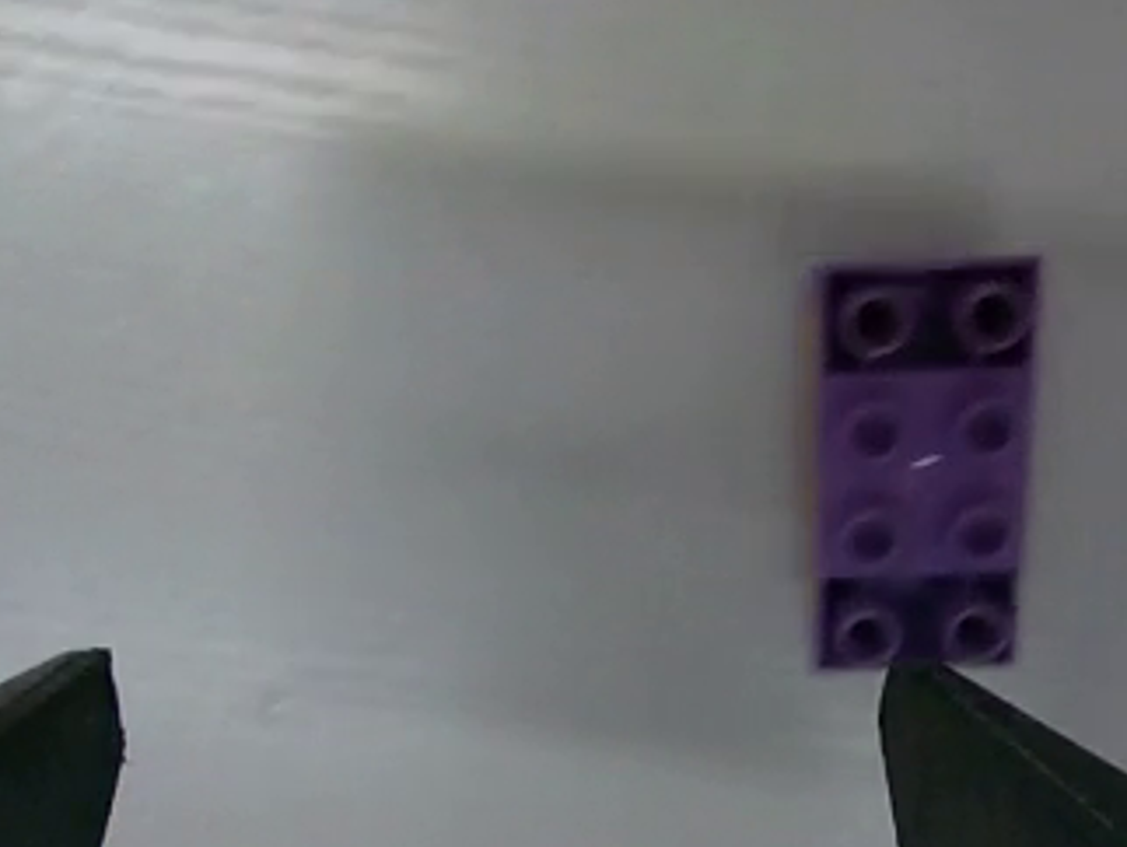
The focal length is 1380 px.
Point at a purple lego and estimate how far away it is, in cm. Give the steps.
Location: (925, 348)
Endpoints: (816, 461), (1026, 466)
Size in the image = √((1026 − 816)² + (466 − 461)²) = 210 px
Real size ≈ 3.1 cm
Distance from the camera = focal length × real size ÷ size in the image = 1380 × 3.1 ÷ 210 = 20.4 cm
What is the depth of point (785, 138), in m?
0.206
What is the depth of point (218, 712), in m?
0.241
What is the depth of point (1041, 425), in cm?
21.9
